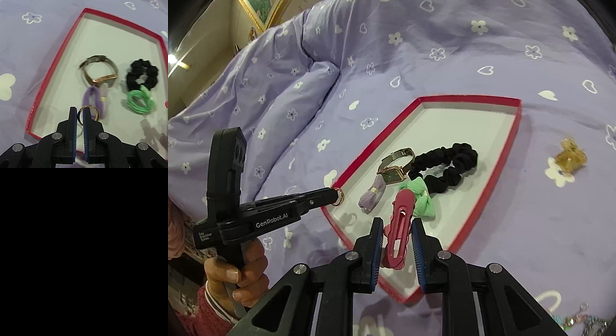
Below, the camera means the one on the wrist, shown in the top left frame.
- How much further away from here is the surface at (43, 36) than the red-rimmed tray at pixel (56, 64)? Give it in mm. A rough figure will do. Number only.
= 29
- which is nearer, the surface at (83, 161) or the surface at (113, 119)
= surface at (83, 161)
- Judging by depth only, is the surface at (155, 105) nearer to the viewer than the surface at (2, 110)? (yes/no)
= No
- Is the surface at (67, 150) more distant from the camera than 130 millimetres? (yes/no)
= No
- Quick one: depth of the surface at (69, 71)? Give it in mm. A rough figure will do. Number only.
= 197
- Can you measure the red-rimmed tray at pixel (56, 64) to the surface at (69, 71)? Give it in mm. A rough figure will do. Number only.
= 26
